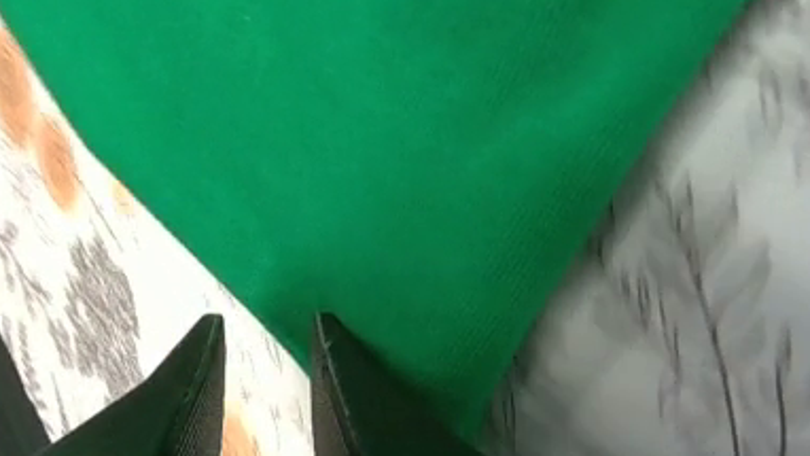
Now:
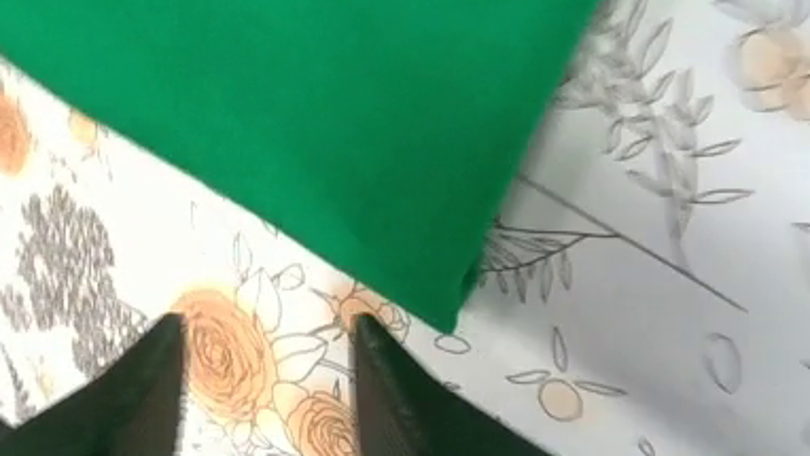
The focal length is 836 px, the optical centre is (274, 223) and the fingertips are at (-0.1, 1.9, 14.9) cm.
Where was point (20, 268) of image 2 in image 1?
[67, 306]
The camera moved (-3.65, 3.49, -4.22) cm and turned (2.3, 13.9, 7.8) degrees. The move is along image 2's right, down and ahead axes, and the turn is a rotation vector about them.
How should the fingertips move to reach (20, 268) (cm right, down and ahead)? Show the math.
In image 1: (67, 306)
Lens distortion: small
Corrected for the turn = (67, 306) rotated by (-2.3, -13.9, -7.8) degrees = (-151, 395)
Disparity in x = -151 - 20 = -171 px
Pixels from centre = -151 - 274 = -425 px
Depth = (focal length * move right - pixels from centre * move ahead) / disparity = (836 * (-3.65) - (-425) * (-4.22)) / (-171) = (-3051.4 - 1793.5) / (-171) = -4844.9 / (-171) = 28.3 cm
Right of the camera = (x - centre x) * depth / focal length = (20 - 274) * 28.3 / 836 = -8.6 cm
Down from the camera = (y - centre y) * depth / focal length = (268 - 223) * 28.3 / 836 = 1.5 cm
From the fingertips = (right, down, depth) - fingertips = (-8.6, 1.5, 28.3) - (-0.1, 1.9, 14.9) = (-8.5, -0.4, 13.4) cm
Between the fingers? no
